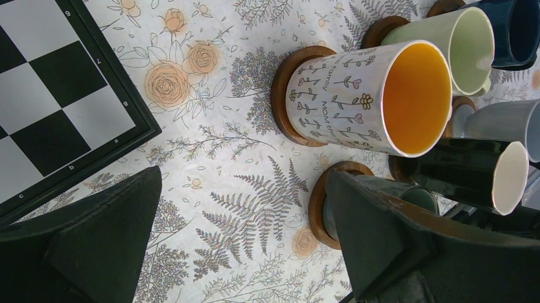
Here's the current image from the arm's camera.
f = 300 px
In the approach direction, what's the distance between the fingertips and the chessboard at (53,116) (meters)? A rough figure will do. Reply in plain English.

The chessboard at (53,116) lies ahead of the gripper tips, along the gripper axis, by 0.06 m.

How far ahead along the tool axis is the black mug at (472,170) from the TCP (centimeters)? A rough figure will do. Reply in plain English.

The fingertips would draw even with the black mug at (472,170) after a forward move of 10 cm.

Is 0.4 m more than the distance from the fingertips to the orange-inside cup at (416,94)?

Yes

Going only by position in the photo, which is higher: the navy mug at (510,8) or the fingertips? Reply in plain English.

In the photo, the navy mug at (510,8) appears higher than the fingertips.

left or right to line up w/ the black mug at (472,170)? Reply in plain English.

To line up with the black mug at (472,170), the gripper must shift right.

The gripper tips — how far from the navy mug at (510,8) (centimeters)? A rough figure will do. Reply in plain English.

The navy mug at (510,8) sits 39 cm from the gripper's fingertips.

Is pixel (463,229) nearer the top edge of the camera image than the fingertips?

No.

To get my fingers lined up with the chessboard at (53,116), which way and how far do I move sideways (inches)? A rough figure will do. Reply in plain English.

Lining my fingers up with the chessboard at (53,116) takes a sideways move of 5 in to the left.

